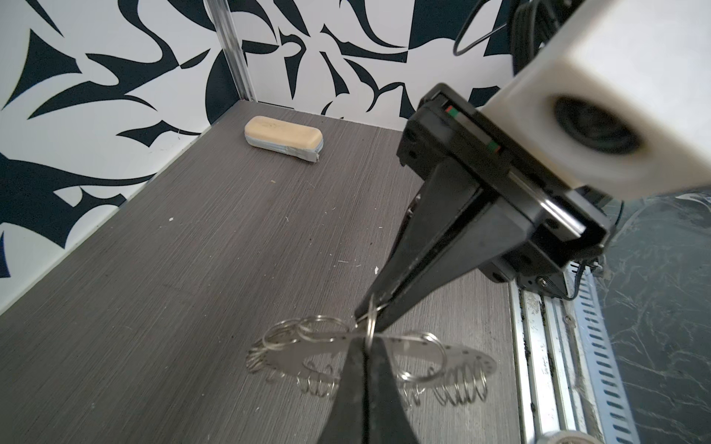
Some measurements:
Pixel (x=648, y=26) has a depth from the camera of 4.6 centimetres.
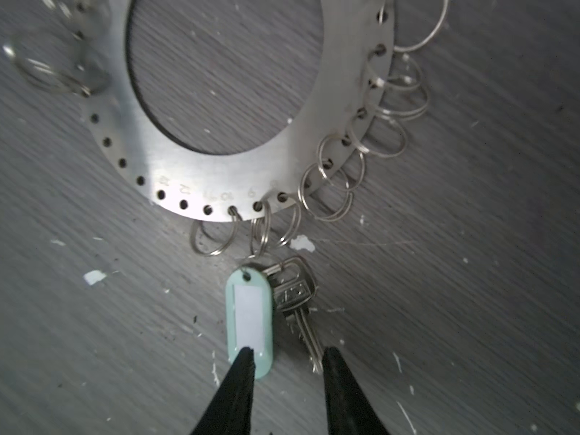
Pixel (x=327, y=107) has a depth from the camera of 10.1 centimetres.
